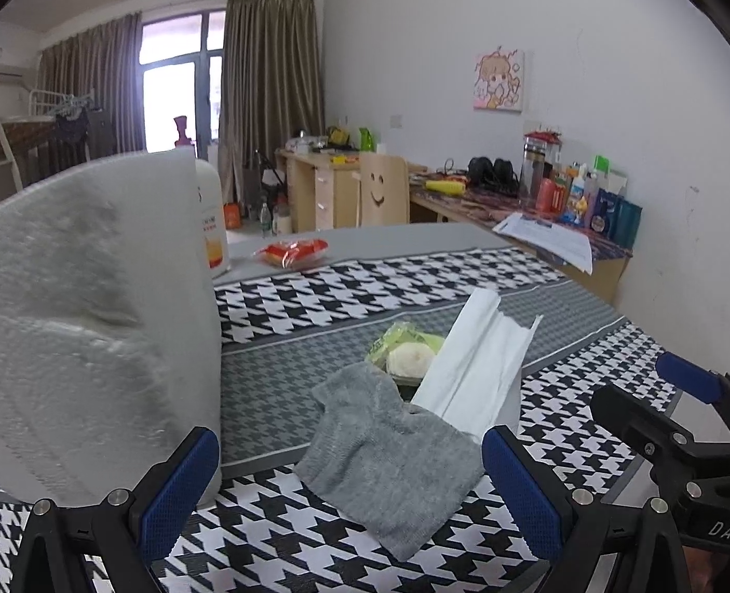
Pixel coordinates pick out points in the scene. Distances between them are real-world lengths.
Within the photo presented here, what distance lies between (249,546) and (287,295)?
245 millimetres

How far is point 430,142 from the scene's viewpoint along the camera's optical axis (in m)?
1.657

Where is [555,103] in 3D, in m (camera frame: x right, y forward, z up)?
(0.713, 0.879, 0.747)

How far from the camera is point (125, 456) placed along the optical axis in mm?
91

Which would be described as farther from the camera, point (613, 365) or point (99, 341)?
point (613, 365)

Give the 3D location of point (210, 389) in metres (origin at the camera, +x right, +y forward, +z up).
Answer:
(-0.088, 0.161, -0.051)

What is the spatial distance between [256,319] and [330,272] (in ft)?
0.370

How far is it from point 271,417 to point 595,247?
0.806 m

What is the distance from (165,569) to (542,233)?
31.22 inches

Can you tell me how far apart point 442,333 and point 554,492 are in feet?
0.714

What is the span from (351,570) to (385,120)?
239.9 cm

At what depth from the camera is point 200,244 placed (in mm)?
197

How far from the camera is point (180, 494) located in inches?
2.58

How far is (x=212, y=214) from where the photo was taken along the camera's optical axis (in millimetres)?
324

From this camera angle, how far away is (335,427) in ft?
0.503

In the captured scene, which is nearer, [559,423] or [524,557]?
[524,557]

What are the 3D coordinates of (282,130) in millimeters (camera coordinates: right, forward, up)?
(-868, 3085, 1840)

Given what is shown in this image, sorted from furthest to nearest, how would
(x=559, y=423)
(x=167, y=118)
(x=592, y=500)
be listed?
(x=167, y=118) → (x=559, y=423) → (x=592, y=500)

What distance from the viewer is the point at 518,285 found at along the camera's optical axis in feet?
1.262

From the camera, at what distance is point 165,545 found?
0.051 meters

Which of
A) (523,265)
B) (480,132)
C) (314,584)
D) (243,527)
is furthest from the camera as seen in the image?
(480,132)

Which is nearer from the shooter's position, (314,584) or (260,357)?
(314,584)

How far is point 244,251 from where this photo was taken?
42.9cm
